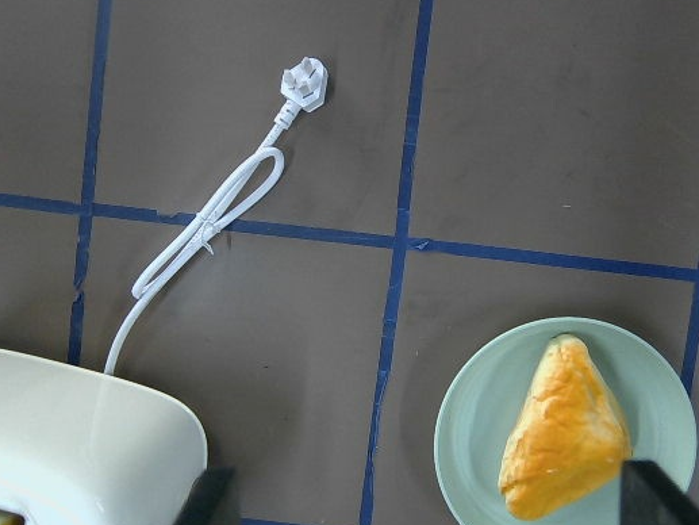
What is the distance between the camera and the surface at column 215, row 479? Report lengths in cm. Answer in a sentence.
The distance between the camera and the surface at column 215, row 479 comes out to 14.0 centimeters.

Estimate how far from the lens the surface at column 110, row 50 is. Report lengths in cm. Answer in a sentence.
The surface at column 110, row 50 lies at roughly 48.6 centimeters from the camera.

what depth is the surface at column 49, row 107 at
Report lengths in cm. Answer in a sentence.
The distance between the lens and the surface at column 49, row 107 is 49.2 centimeters.

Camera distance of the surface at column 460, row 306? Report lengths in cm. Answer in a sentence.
The estimated depth of the surface at column 460, row 306 from the camera is 48.7 centimeters.

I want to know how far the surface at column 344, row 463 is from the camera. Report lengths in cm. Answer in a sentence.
The surface at column 344, row 463 has a depth from the camera of 50.2 centimeters.

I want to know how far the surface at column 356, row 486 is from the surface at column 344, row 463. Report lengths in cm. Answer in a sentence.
The surface at column 356, row 486 and the surface at column 344, row 463 are 2.1 centimeters apart.

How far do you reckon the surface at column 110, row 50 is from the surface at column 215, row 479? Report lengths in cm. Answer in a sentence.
Between the surface at column 110, row 50 and the surface at column 215, row 479, the distance is 43.2 centimeters.

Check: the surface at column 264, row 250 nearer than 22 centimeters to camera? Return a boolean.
False

